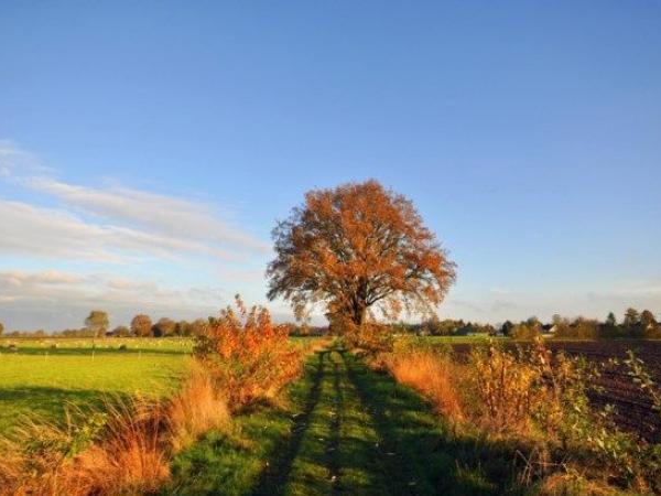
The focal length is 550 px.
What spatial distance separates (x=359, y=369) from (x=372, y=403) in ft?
42.2

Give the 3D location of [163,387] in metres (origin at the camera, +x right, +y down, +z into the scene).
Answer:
(-6.53, 5.46, 21.50)

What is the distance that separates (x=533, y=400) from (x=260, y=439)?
19.4 feet

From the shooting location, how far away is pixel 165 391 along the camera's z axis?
16.3m

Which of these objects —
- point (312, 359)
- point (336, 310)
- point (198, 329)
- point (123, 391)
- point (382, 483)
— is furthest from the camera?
point (336, 310)

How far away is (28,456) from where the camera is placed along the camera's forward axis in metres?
7.17

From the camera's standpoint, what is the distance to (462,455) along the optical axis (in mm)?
9629

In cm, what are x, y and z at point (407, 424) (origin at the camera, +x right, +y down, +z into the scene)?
(184, 425, 1321)

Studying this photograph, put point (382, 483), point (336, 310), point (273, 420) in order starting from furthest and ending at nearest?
point (336, 310) → point (273, 420) → point (382, 483)

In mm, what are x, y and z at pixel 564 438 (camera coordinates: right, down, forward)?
(4024, 3270, 9461)

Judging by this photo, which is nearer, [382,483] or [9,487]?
[9,487]

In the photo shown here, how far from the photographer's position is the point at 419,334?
3542 centimetres

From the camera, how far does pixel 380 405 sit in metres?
16.7

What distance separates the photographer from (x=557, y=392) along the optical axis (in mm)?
10281

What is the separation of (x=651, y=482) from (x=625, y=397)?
536 inches

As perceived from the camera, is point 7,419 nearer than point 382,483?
No

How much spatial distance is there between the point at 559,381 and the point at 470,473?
3.98 metres

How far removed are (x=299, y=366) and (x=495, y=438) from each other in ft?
50.6

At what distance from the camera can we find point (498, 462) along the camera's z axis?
9020 millimetres

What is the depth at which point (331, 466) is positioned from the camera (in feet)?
32.4

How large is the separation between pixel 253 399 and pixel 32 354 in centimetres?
5081

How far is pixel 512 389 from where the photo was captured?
471 inches

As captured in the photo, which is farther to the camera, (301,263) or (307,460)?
(301,263)
